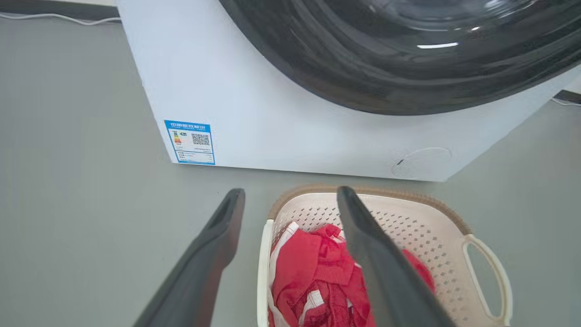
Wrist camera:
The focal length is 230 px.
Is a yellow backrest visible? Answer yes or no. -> no
For the basket near x=418, y=233 and the spot at x=321, y=20, which is farther from the camera? -> basket near x=418, y=233
Estimate the distance from the camera to the dark round door near x=394, y=52. Report lengths in inches. -> 10.4
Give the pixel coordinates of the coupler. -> not found
Taking depth into account, what's the distance between the spot at x=430, y=243 and the spot at x=430, y=219 in inches? -> 1.7
